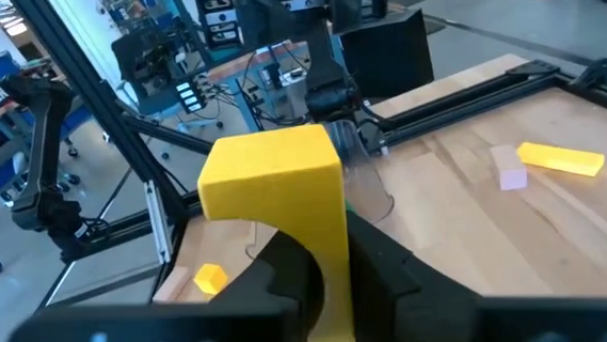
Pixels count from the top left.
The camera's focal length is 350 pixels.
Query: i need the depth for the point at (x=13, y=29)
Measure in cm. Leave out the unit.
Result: 390.4
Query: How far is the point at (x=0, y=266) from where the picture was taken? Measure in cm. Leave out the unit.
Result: 258.0
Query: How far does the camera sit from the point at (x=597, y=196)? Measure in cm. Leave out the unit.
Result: 39.6
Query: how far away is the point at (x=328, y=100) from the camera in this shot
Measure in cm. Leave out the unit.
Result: 57.0
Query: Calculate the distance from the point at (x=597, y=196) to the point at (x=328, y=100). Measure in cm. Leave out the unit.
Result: 37.3
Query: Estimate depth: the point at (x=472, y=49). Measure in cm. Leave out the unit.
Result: 286.2
